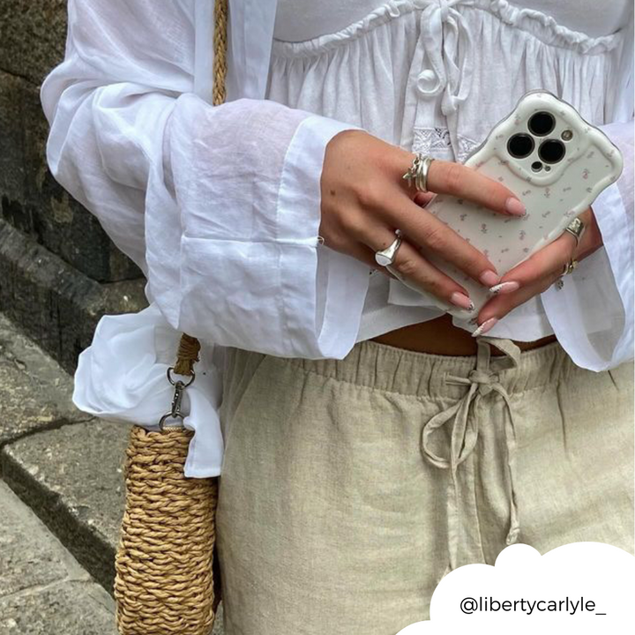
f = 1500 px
Q: Does a 2.9 cm opening suffice to grasp the triple camera module across its width?
A: No.
Q: How long is the metal carabiner clasp, in centimeters? Roughly is fine.
A: That's around 4 cm.
Q: What does the ditsy floral phone case at <538, 181> measure across, in centimeters? Roughly is fine.
A: Roughly 8 cm.
Q: how far between the rolled sleeve cuff at <310, 262> and the beige linen trousers at <407, 478>
(Unit: centimeters) Roughly is fine.
A: I'd say 19 cm.
